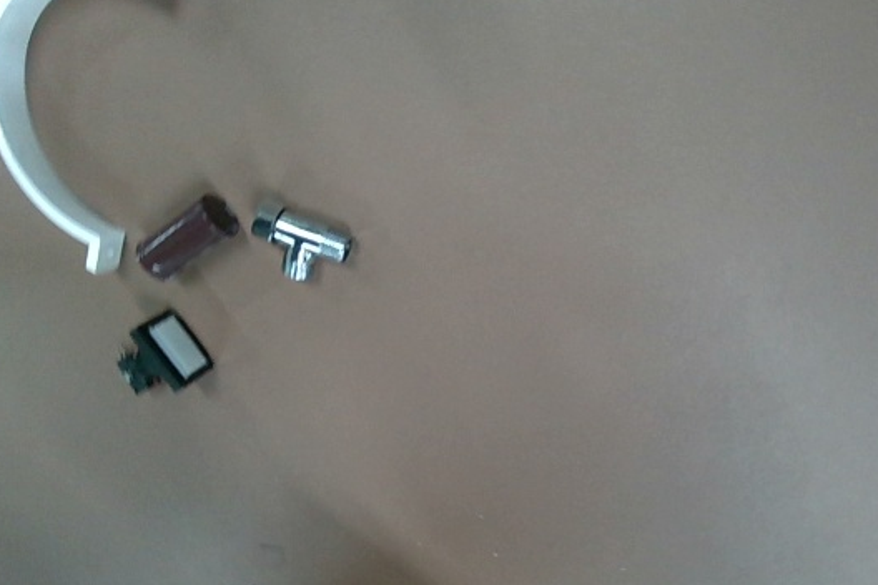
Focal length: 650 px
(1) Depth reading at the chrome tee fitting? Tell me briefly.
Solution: Somewhere near 0.392 m.
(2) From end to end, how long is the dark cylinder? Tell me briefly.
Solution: Maybe 0.067 m.
